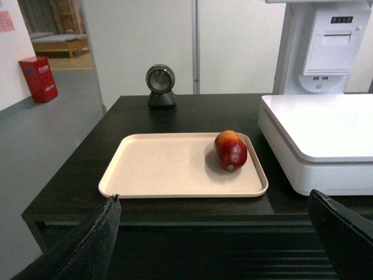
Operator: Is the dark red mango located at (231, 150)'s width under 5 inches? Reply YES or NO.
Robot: YES.
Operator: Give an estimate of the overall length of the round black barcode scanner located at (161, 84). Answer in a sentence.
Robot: It's about 5.3 inches long.
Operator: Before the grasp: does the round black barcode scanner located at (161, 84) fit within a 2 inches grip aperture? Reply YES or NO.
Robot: NO.
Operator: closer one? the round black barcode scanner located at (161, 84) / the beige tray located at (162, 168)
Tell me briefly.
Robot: Closer: the beige tray
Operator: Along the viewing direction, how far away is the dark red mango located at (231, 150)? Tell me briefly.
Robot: Maybe 16.9 inches.
